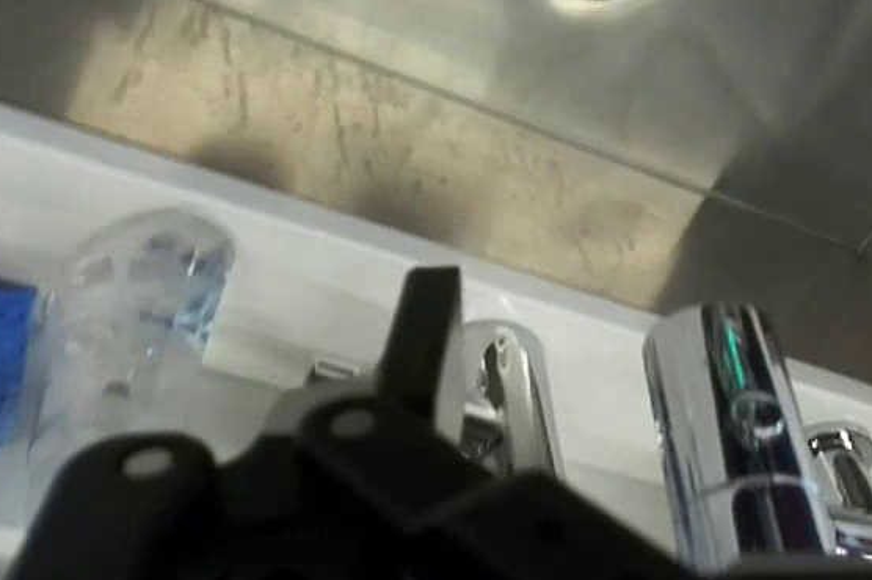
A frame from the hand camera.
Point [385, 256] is 0.0 inches above the work surface.
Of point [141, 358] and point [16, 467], point [141, 358] is lower.
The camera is 15.0 inches above the work surface.
